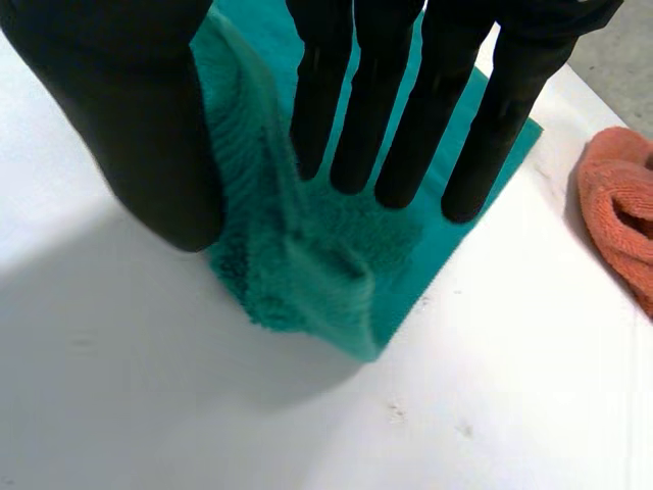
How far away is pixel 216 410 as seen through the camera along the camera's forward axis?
12.1 cm

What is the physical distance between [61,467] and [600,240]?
0.321 m

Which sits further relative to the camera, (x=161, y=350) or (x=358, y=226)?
(x=358, y=226)

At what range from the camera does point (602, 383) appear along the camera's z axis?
223 millimetres

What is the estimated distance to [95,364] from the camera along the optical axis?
0.368 feet

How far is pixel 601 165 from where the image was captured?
28.8cm

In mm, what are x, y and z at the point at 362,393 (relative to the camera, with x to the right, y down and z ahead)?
(15, 55, 147)

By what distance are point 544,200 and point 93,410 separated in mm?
308

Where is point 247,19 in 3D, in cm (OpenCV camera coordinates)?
(-4.2, -12.2, 22.0)

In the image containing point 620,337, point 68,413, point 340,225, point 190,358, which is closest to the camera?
point 68,413

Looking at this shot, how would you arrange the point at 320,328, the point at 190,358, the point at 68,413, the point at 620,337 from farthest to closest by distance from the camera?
1. the point at 620,337
2. the point at 320,328
3. the point at 190,358
4. the point at 68,413

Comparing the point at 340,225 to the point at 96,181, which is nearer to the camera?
the point at 96,181

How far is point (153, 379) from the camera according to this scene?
0.117m

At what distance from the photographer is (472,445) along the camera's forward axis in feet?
0.522

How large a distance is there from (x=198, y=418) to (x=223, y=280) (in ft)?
0.149

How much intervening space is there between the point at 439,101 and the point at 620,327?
23.7 cm

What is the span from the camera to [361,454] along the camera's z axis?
0.135 meters

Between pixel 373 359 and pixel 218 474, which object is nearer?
pixel 218 474

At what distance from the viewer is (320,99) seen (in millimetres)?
136

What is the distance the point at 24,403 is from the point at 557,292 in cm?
26.5

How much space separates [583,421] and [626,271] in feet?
0.445

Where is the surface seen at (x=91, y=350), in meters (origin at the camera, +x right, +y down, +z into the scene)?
(-0.066, 0.031, 0.113)

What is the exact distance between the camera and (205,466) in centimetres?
11.3
